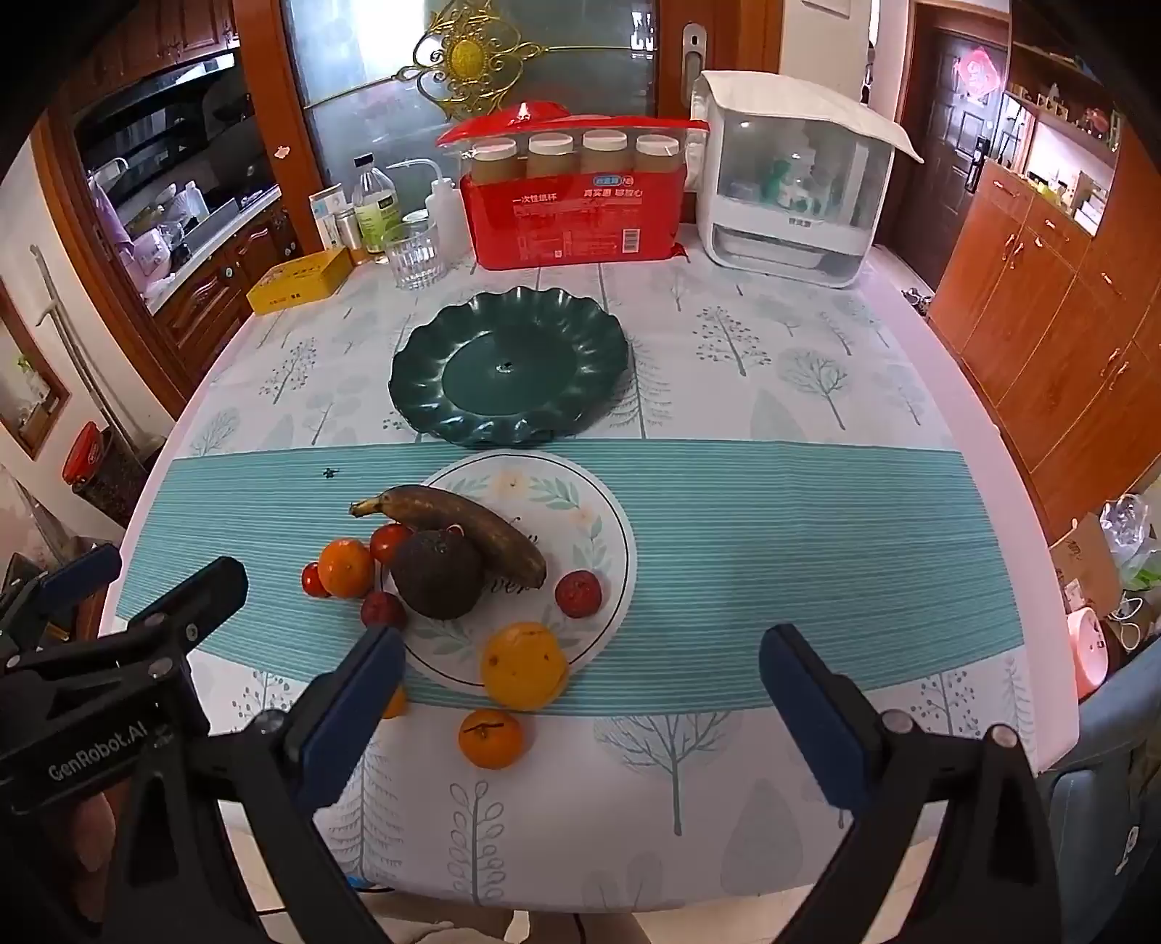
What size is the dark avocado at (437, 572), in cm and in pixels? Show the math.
Actual span: about 5.9 cm
Edges: (437, 530), (437, 619)
Span in the image = 619 - 530 = 89 px
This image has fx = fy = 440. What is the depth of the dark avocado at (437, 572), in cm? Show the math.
Depth = focal length * actual span / span in the image = 440 * 5.9 / 89 = 29.2 cm
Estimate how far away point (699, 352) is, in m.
0.450
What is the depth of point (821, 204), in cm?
43.2
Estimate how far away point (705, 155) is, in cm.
43.9
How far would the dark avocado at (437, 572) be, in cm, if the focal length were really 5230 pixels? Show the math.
Depth = focal length * actual span / span in the image = 5230 * 5.9 / 89 = 346.7 cm
